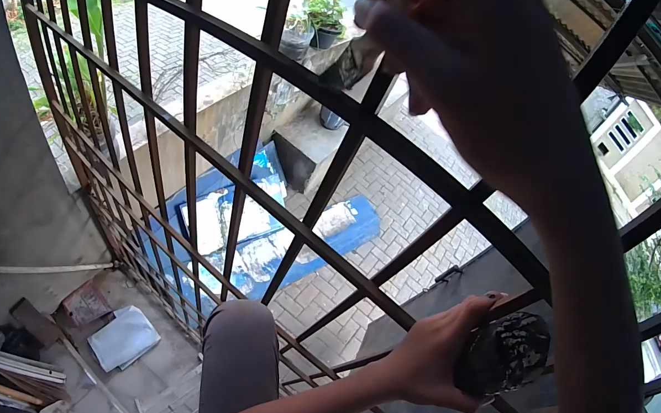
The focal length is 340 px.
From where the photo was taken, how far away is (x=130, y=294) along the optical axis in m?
1.716

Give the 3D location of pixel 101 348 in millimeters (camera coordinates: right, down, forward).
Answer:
(-1221, 773, 1420)

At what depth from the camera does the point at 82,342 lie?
143.2cm

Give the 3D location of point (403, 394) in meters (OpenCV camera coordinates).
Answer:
(0.091, 0.211, 0.342)

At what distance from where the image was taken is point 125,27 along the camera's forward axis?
311.8cm

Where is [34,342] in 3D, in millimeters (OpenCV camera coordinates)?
(-1467, 681, 1118)

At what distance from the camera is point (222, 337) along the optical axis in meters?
0.533

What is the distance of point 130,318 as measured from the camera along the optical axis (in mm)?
1559

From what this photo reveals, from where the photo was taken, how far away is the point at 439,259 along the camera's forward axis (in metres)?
2.953

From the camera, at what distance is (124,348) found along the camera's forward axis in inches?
58.44

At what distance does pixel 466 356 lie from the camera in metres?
0.315

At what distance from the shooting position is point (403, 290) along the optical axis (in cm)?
267.9
